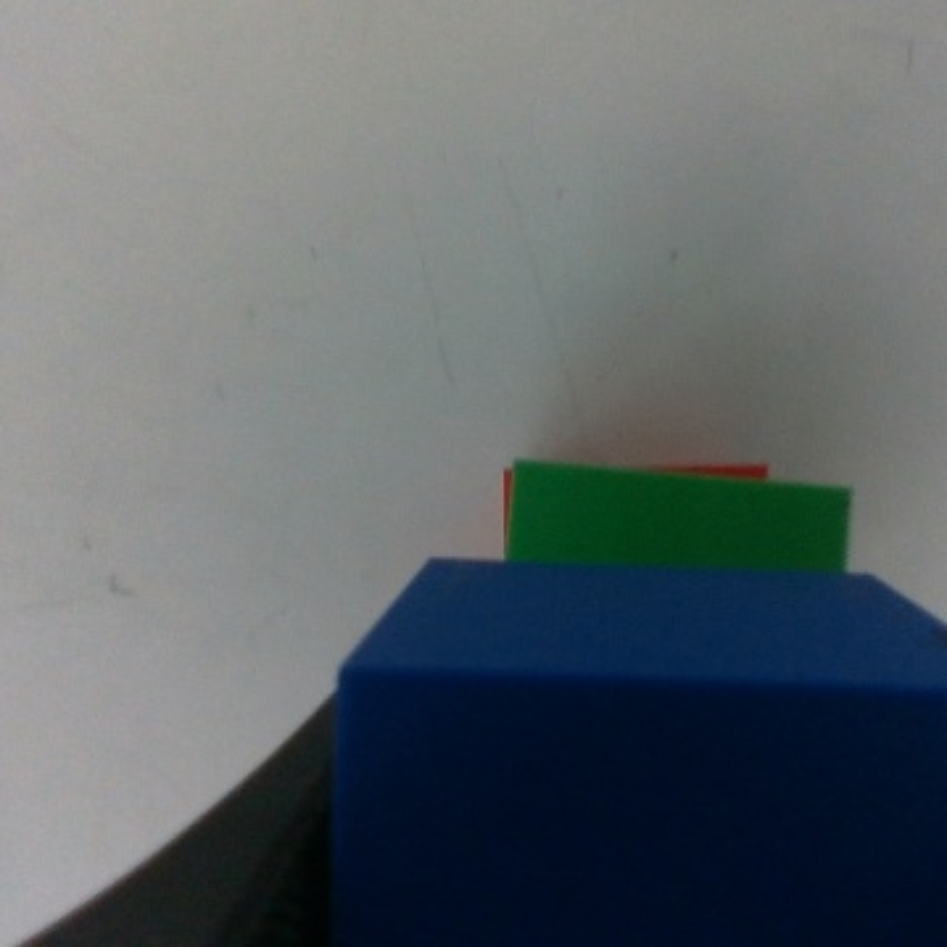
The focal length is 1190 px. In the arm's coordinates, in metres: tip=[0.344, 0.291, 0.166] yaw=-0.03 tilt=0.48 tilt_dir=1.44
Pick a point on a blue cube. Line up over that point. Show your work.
Blue cube: pixel (689, 766)
Where the gripper would land: (639, 800)
Error right in the picture ~ 0.002 m
Error up in the picture ~ 0.006 m
Picture right, in the arm's axes = (cos(yaw), sin(yaw)) = (cos(-0.03), sin(-0.03)) = (1.000, -0.030)
Picture up, in the arm's axes = (-sin(yaw), cos(yaw)) = (0.030, 1.000)
Move = error right * picture right + error up * picture up = 0.002 * (1.000, -0.030) + 0.006 * (0.030, 1.000) = (0.002, 0.006) m
Goal = tip + move = (0.344, 0.291) + (0.002, 0.006) = (0.346, 0.297) m
Distance to move = sqrt(0.002**2 + 0.006**2) = 0.006 m
Lined up to begin with (within 0.02 m)? 0.006 < 0.02, so yes
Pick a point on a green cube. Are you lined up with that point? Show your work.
Green cube: pixel (676, 515)
Where the gripper would land: (639, 800)
Error right in the picture ~ 0.011 m
Error up in the picture ~ 0.033 m
Picture right, in the arm's axes = (cos(yaw), sin(yaw)) = (cos(-0.03), sin(-0.03)) = (1.000, -0.030)
Picture up, in the arm's axes = (-sin(yaw), cos(yaw)) = (0.030, 1.000)
Move = error right * picture right + error up * picture up = 0.011 * (1.000, -0.030) + 0.033 * (0.030, 1.000) = (0.012, 0.033) m
Goal = tip + move = (0.344, 0.291) + (0.012, 0.033) = (0.356, 0.324) m
Distance to move = sqrt(0.012**2 + 0.033**2) = 0.035 m
Lined up (within 0.02 m)? 0.035 >= 0.02, so no
